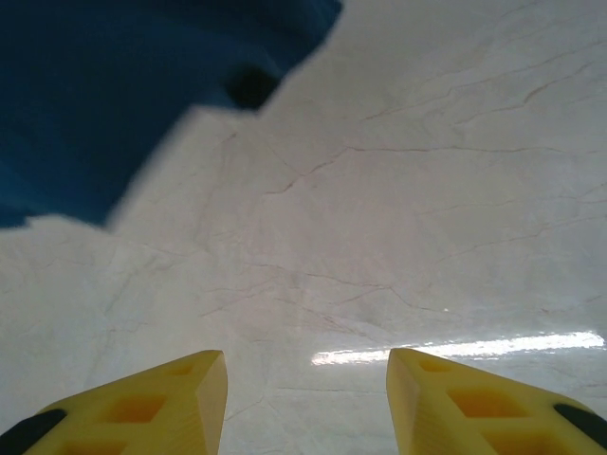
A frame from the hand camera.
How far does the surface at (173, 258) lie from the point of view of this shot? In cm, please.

30.3 cm

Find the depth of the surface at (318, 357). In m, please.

0.255 m

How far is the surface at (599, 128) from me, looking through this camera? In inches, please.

6.5 in

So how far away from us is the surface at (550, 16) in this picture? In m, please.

0.165 m

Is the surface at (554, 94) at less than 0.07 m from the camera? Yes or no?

No

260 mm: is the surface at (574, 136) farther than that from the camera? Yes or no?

No

